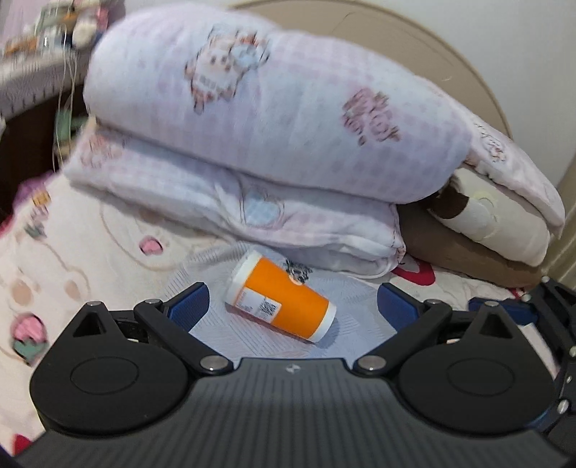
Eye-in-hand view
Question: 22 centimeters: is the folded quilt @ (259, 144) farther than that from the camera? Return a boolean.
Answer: true

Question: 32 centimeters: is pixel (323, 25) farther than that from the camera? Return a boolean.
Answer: true

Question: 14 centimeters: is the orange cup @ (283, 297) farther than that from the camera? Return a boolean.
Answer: true

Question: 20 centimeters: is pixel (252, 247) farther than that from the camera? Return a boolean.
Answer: true

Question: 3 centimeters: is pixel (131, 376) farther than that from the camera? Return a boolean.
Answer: true

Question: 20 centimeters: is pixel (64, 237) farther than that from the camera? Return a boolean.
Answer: true

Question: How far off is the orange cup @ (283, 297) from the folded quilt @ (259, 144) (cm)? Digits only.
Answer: 19.8

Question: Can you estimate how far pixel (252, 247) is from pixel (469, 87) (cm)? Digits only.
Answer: 88.3

